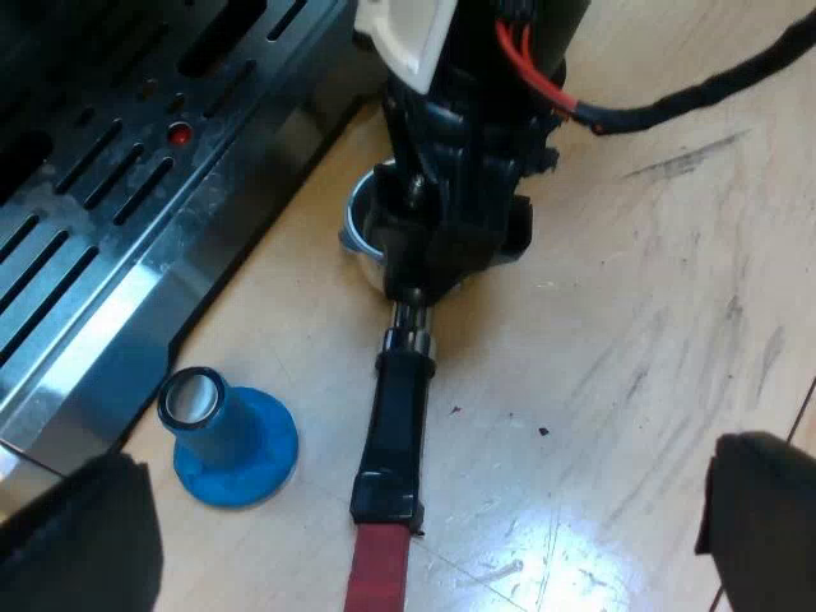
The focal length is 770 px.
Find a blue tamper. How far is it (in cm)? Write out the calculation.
Pixel: (230, 440)
Opposite edges: (173, 450), (291, 415)
Apparent size = sqrt((291 - 173)**2 + (450 - 415)**2) = 123 px
Actual size ~ 4.9 cm
Depth = focal length * actual size / apparent size = 770 * 4.9 / 123 = 30.7 cm
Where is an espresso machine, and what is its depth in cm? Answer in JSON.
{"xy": [115, 193], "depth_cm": 32.1}
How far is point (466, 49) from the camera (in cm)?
23.3
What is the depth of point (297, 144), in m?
0.35
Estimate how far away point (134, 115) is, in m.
0.34
